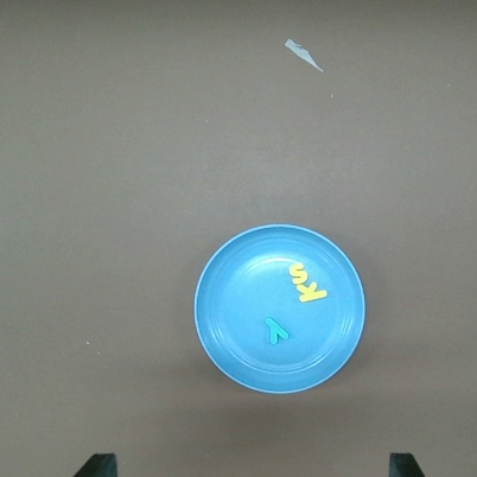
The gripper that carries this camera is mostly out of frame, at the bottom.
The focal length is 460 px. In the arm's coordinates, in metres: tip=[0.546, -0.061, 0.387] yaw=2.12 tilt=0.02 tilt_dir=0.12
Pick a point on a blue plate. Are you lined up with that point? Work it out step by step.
Blue plate: pixel (278, 291)
Where the gripper would land: (278, 307)
Offset right in the picture: about 0.000 m
Offset up in the picture: about 0.020 m
Picture right, in the arm's axes = (cos(yaw), sin(yaw)) = (cos(2.12), sin(2.12)) = (-0.522, 0.853)
Picture up, in the arm's axes = (-sin(yaw), cos(yaw)) = (-0.853, -0.522)
Move = offset right * picture right + offset up * picture up = 0.000 * (-0.522, 0.853) + 0.020 * (-0.853, -0.522) = (-0.017, -0.010) m
New position = tip + move = (0.546, -0.061) + (-0.017, -0.010) = (0.529, -0.071) m
Distance to move = sqrt((-0.017)^2 + (-0.010)^2) = 0.01972 m
Lined up (within 0.02 m)? 0.01972 < 0.02, so yes
